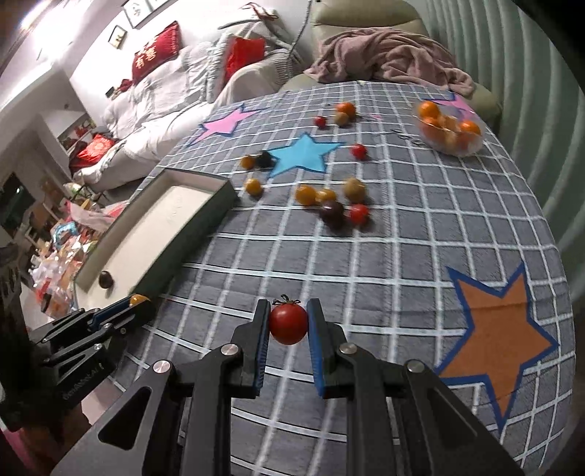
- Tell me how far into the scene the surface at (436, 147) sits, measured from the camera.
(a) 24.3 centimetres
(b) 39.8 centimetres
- (a) 24.3 centimetres
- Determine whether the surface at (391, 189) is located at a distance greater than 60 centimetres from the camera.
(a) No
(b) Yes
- (a) No
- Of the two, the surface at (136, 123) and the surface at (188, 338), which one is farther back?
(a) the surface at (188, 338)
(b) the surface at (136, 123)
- (b) the surface at (136, 123)
